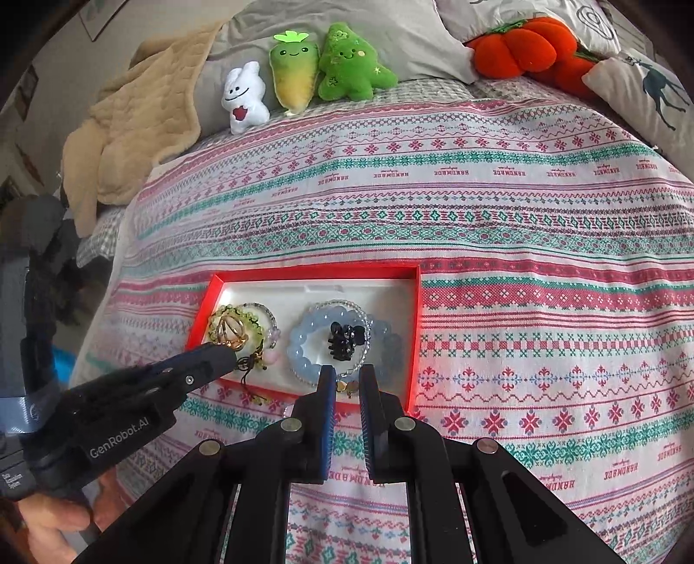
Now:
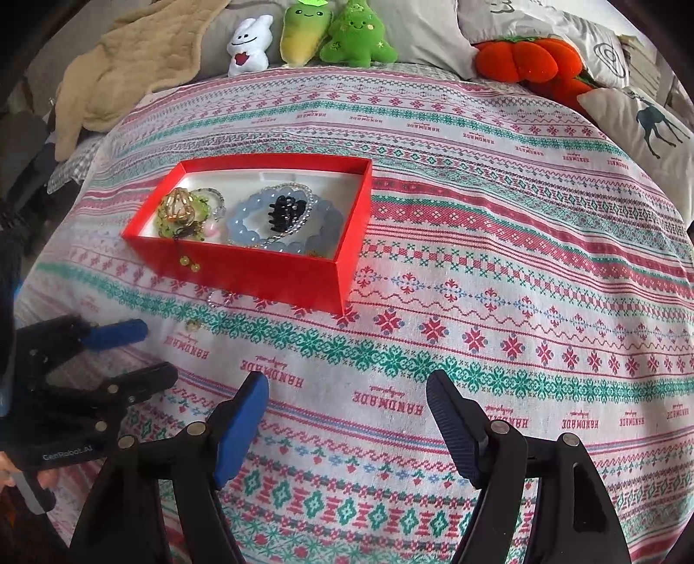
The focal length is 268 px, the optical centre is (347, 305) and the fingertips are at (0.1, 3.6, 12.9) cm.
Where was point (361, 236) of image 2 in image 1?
[419, 333]
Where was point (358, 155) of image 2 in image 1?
[396, 232]
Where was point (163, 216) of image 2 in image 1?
[215, 339]
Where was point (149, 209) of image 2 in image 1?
[199, 332]
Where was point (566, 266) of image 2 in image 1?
[612, 313]
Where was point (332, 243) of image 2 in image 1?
[396, 374]
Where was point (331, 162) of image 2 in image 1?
[376, 269]
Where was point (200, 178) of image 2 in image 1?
[241, 289]
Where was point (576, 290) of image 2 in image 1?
[622, 337]
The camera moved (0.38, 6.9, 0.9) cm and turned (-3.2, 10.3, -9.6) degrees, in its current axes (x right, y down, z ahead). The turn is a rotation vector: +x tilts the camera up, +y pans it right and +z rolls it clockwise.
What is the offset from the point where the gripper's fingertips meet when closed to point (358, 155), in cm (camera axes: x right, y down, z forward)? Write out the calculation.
Match in image 1: (396, 232)
Lens distortion: too large to triangulate
Estimated depth ≈ 23.3 cm
Right of the camera ≈ 1.0 cm
Down from the camera ≈ -14.7 cm
Offset = (right, down, depth) − fingertips = (1.0, -14.7, 23.3) − (0.1, 3.6, 12.9) = (0.9, -18.3, 10.4) cm
If I closed now, would that point be between the fingertips? no
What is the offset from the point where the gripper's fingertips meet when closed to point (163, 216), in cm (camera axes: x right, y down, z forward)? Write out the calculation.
Match in image 1: (215, 339)
Lens distortion: too large to triangulate
Estimated depth ≈ 17.2 cm
Right of the camera ≈ -15.1 cm
Down from the camera ≈ -7.3 cm
Offset = (right, down, depth) − fingertips = (-15.1, -7.3, 17.2) − (0.1, 3.6, 12.9) = (-15.2, -10.9, 4.3) cm
If I closed now, would that point be between the fingertips? no
